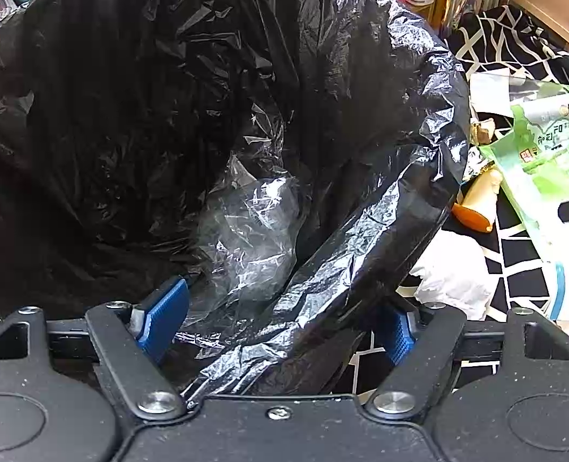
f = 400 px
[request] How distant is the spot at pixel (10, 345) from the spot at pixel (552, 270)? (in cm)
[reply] 43.6
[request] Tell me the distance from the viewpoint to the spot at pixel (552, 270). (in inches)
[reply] 13.8
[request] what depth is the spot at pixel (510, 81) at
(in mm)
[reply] 481
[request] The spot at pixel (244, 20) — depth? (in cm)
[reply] 27.0
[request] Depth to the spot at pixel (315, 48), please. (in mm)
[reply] 249
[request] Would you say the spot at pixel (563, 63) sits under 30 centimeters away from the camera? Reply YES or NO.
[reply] NO.
